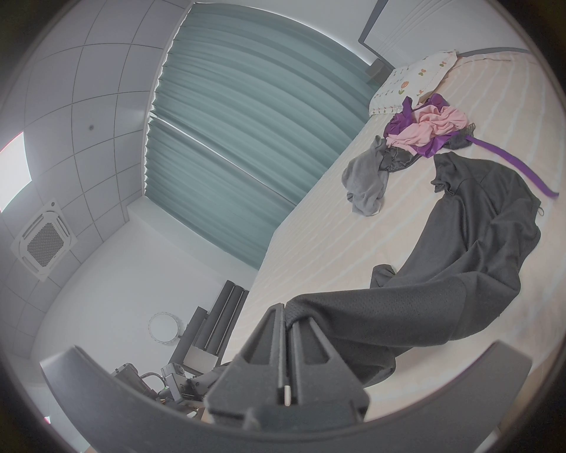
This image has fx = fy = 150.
Between pixel (303,189) and pixel (174,290), the more distant from the lens is pixel (174,290).
Measured in 3D, the distance from pixel (312,241) to pixel (202,149) is 1.84 m.
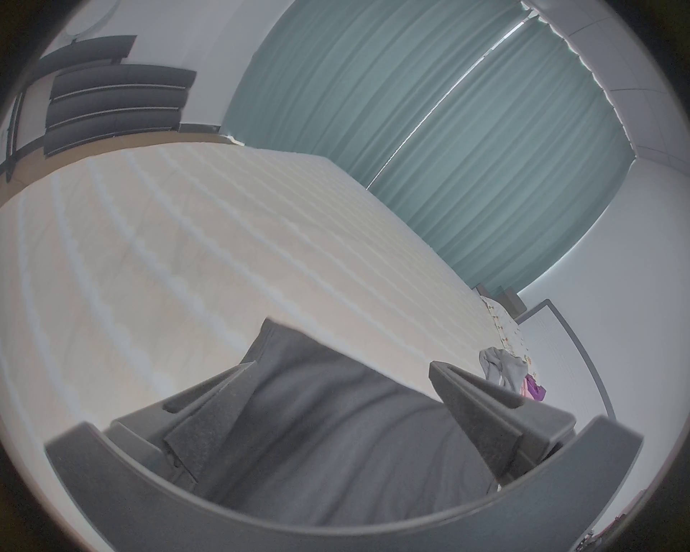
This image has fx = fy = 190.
Between pixel (252,228) and pixel (313,109), the more distant from the lens is pixel (313,109).
Measured in 3D, the distance from pixel (313,109) to pixel (191,297) is 1.67 m.
